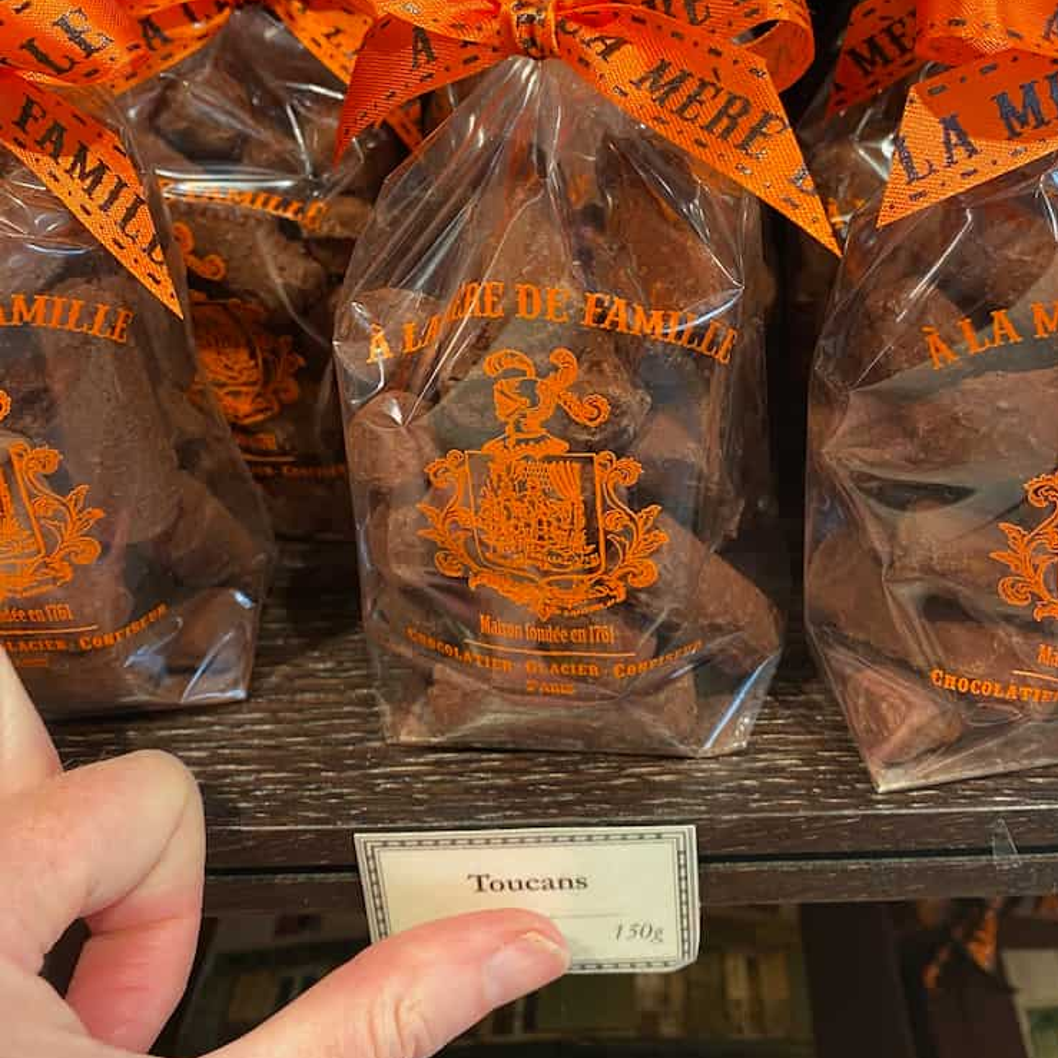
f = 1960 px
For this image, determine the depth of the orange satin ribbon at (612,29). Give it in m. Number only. 0.407
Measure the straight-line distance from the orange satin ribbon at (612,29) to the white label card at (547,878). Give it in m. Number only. 0.185
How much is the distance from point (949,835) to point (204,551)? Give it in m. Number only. 0.186
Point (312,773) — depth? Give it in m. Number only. 0.447
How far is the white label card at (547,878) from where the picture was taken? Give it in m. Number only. 0.434
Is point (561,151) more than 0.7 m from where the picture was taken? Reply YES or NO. NO
